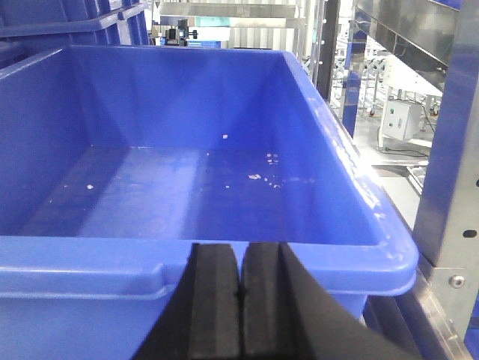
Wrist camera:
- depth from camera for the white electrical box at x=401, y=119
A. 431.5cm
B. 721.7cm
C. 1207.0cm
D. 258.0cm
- D
